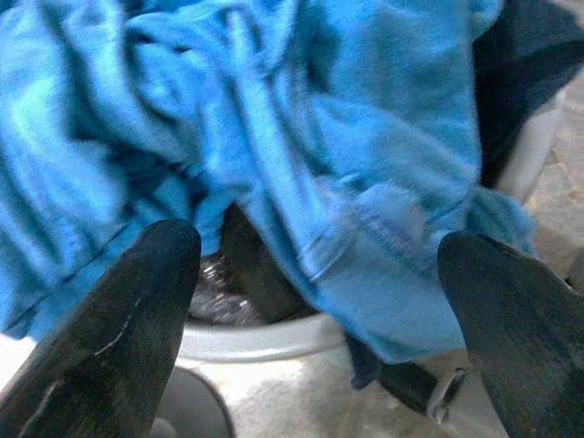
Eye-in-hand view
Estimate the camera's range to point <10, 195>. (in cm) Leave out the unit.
12.9
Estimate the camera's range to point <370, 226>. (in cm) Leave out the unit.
10.4
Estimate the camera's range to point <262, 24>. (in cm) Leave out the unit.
11.3
